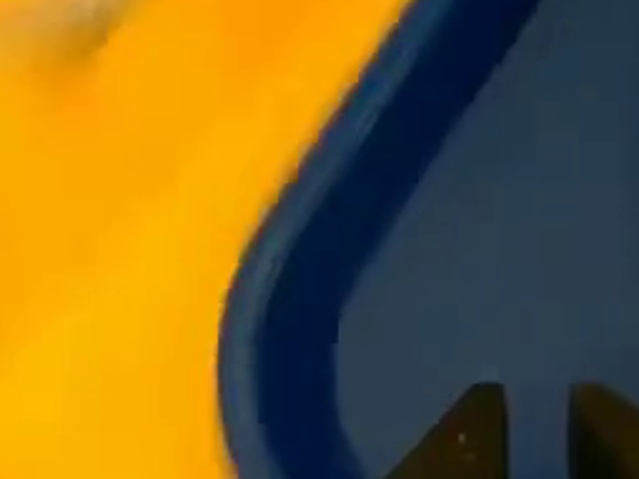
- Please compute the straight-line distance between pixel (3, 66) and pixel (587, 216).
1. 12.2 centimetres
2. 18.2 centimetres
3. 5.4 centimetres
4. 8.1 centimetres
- 2. 18.2 centimetres
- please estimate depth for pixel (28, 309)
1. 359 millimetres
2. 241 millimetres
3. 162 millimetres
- 2. 241 millimetres
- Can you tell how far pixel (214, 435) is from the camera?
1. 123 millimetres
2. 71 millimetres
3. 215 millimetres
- 3. 215 millimetres
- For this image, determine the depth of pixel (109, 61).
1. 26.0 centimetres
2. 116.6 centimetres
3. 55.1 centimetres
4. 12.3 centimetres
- 1. 26.0 centimetres
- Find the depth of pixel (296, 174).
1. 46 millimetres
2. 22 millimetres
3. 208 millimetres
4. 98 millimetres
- 3. 208 millimetres
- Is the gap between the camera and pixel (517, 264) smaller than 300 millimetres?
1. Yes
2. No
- 1. Yes
